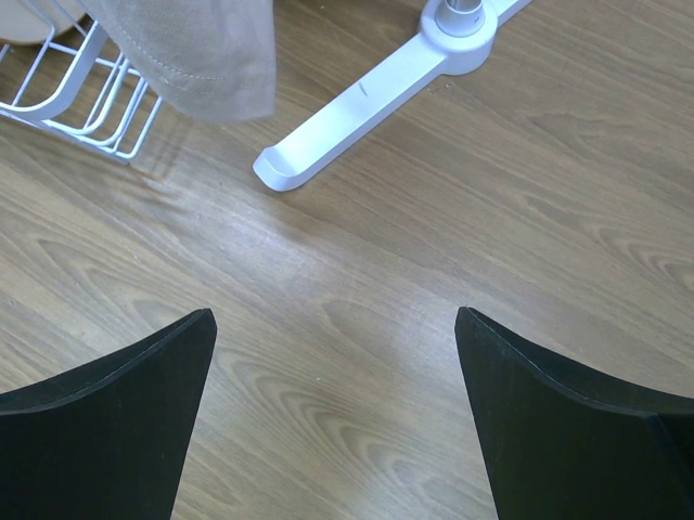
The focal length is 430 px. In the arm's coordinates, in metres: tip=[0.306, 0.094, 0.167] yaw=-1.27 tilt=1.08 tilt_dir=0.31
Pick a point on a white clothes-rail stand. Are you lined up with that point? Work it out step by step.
White clothes-rail stand: pixel (451, 46)
Spot straight below the gripper: (348, 335)
Gap right in the picture ≈ 0.079 m
Gap up in the picture ≈ 0.203 m
Picture right, in the arm's axes = (cos(yaw), sin(yaw)) = (cos(-1.27), sin(-1.27)) = (0.296, -0.955)
Picture up, in the arm's axes = (-sin(yaw), cos(yaw)) = (0.955, 0.296)
Move = gap right · picture right + gap up · picture up = 0.079 · (0.296, -0.955) + 0.203 · (0.955, 0.296) = (0.217, -0.015) m
New position = tip + move = (0.306, 0.094) + (0.217, -0.015) = (0.523, 0.079) m
Distance to move = √(0.217² + (-0.015)²) = 0.218 m
Lined up (within 0.02 m)? 0.218 ≥ 0.02, so no
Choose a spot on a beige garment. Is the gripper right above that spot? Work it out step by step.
Beige garment: pixel (203, 53)
Spot straight below the gripper: (348, 335)
Gap right in the picture ≈ -0.047 m
Gap up in the picture ≈ 0.098 m
Picture right, in the arm's axes = (cos(yaw), sin(yaw)) = (cos(-1.27), sin(-1.27)) = (0.296, -0.955)
Picture up, in the arm's axes = (-sin(yaw), cos(yaw)) = (0.955, 0.296)
Move = gap right · picture right + gap up · picture up = -0.047 · (0.296, -0.955) + 0.098 · (0.955, 0.296) = (0.080, 0.074) m
New position = tip + move = (0.306, 0.094) + (0.080, 0.074) = (0.386, 0.168) m
Distance to move = √(0.080² + 0.074²) = 0.109 m
Lined up (within 0.02 m)? 0.109 ≥ 0.02, so no
